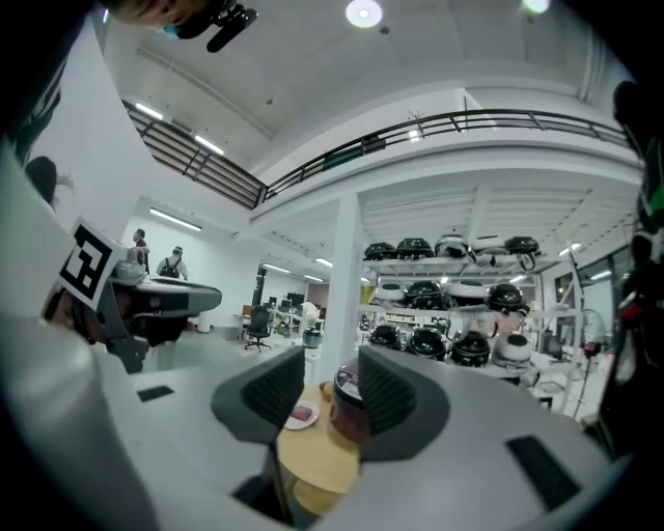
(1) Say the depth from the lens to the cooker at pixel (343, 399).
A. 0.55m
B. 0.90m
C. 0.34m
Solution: C
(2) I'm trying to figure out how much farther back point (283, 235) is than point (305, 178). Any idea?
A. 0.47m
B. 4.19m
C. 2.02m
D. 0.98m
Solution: D
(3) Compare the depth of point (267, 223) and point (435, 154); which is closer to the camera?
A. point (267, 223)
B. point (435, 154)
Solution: B
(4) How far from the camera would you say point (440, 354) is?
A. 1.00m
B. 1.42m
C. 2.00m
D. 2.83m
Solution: A
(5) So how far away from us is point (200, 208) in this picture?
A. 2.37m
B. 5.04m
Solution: A
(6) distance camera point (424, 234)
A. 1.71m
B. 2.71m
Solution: B
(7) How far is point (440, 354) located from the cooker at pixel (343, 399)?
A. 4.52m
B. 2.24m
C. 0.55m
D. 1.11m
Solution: D
